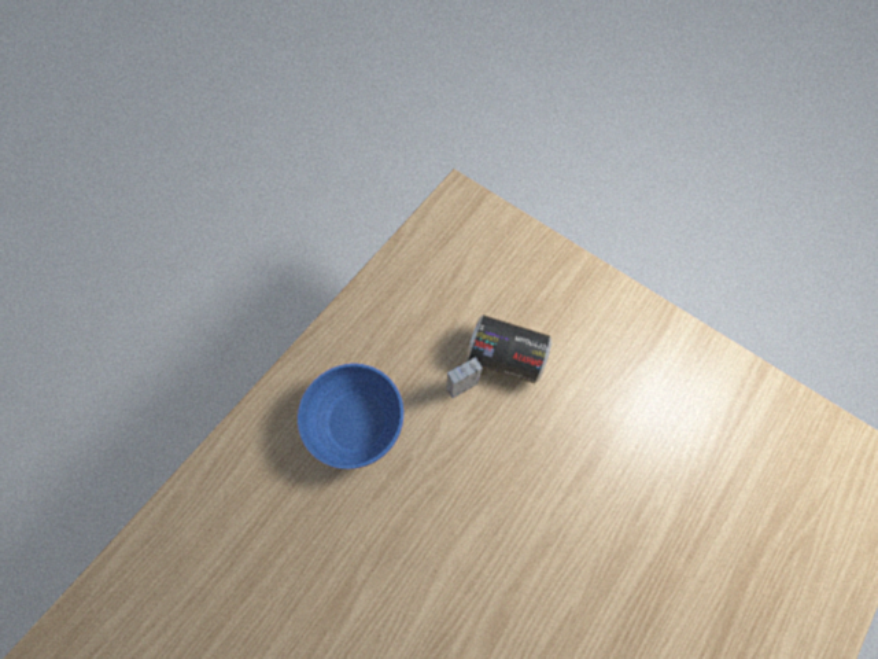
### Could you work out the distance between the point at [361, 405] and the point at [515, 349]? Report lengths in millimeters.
239

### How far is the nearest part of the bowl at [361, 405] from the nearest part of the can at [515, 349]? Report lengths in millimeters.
110

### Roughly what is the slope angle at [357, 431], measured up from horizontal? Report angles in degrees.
0

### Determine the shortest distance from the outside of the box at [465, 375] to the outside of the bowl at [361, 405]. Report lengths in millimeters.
68

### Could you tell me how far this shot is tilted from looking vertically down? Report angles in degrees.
21

